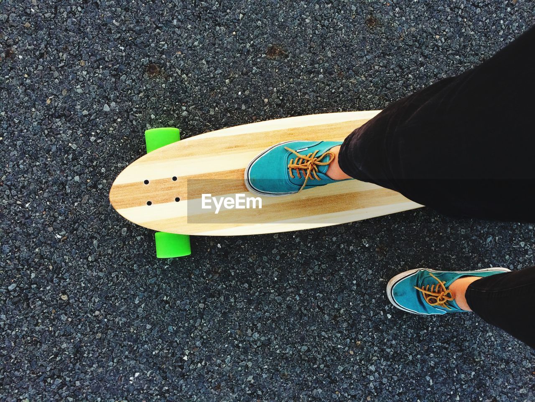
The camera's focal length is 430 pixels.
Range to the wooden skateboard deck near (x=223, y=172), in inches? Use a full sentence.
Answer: The wooden skateboard deck near (x=223, y=172) lies at roughly 33.1 in from the camera.
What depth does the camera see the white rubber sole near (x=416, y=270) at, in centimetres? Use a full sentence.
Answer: From where the picture was taken, the white rubber sole near (x=416, y=270) is about 90.6 cm away.
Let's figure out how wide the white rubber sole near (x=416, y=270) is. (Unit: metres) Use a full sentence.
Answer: For the white rubber sole near (x=416, y=270), the width is 0.098 m.
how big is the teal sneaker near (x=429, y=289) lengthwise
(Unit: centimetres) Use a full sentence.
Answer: The true length of the teal sneaker near (x=429, y=289), not its pixel size, is 25.1 cm.
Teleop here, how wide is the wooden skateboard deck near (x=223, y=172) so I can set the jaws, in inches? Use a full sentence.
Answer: From the image, the width of the wooden skateboard deck near (x=223, y=172) is estimated at 8.2 in.
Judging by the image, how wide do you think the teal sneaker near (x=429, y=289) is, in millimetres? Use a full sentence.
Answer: Width-wise, the teal sneaker near (x=429, y=289) comes in at 91 mm.
